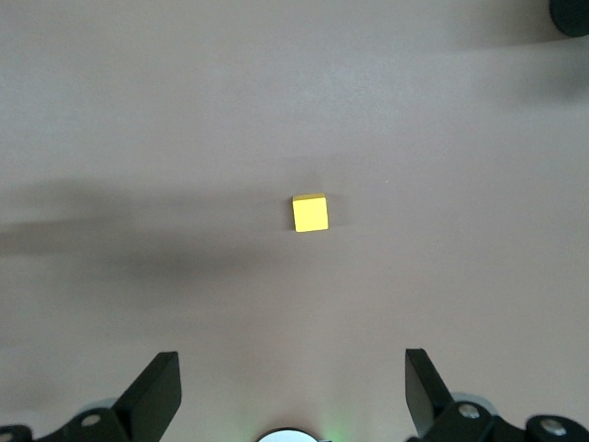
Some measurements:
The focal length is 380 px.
Input: Tell me how to nudge the arm so it's aiming right at the block. A rough figure will do.
Output: 0cm right, then 2cm up
Input: How deep is the block relative to the fingertips, in the gripper's pointing direction? A rough figure will do.
Output: 42cm
